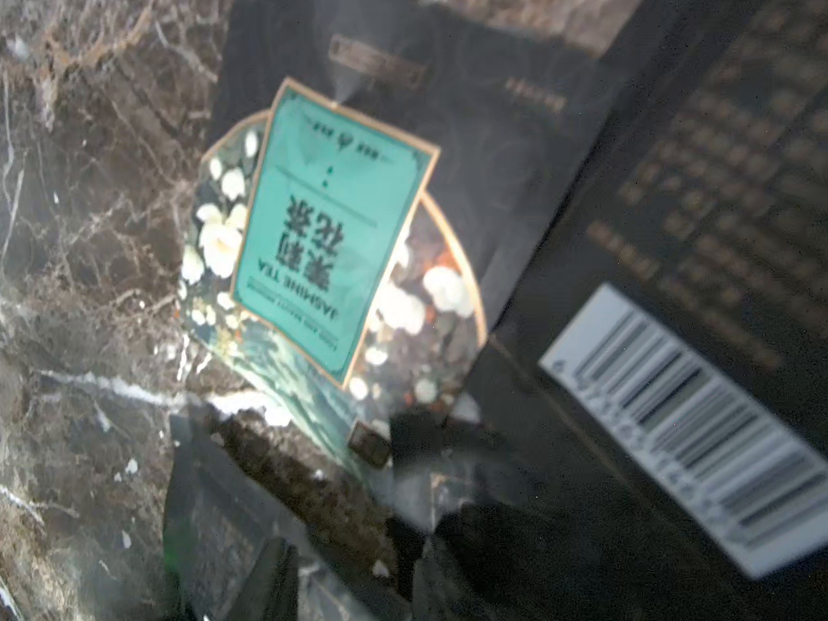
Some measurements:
Distance from the claw tips to the jasmine sachet @ x=332, y=231 is estimated at 6.3 centimetres.
